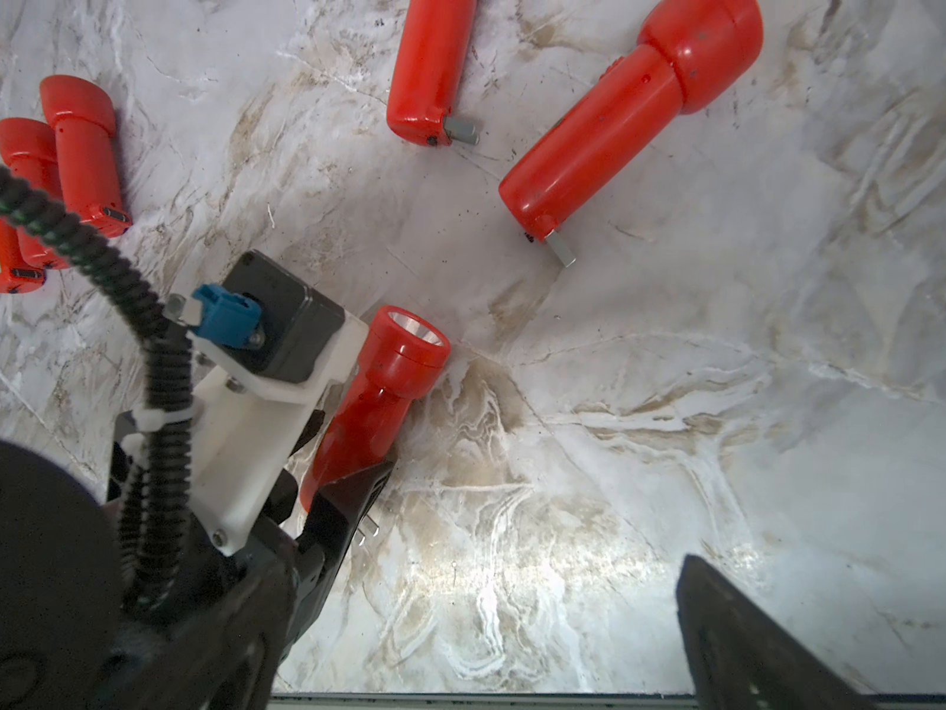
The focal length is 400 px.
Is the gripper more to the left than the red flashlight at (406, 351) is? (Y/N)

N.

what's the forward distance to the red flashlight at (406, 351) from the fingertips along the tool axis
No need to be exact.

11 centimetres.

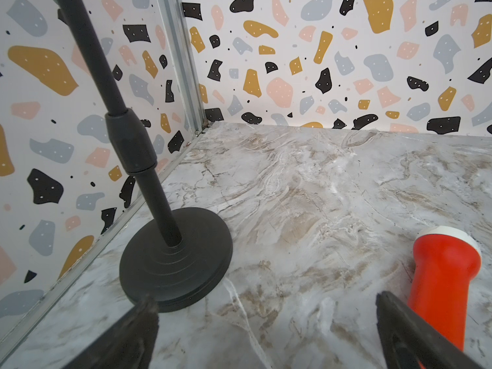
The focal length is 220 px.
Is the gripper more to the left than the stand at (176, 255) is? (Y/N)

N.

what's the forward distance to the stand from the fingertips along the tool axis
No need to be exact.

10 centimetres.

